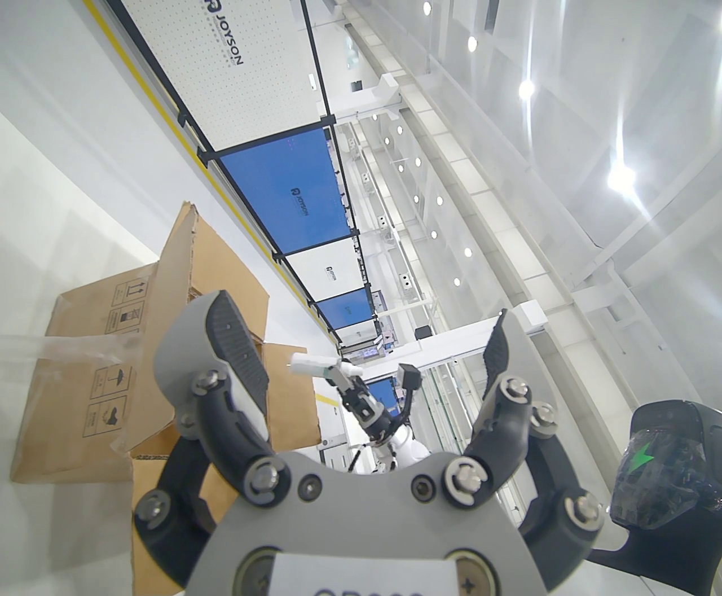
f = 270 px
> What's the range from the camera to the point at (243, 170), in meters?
2.442 meters
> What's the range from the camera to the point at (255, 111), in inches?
81.3 inches
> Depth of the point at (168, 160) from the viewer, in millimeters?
1768 millimeters
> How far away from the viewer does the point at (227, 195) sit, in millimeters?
2539 millimeters
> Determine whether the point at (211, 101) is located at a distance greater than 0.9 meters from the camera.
Yep
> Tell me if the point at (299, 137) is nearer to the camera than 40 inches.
Nope
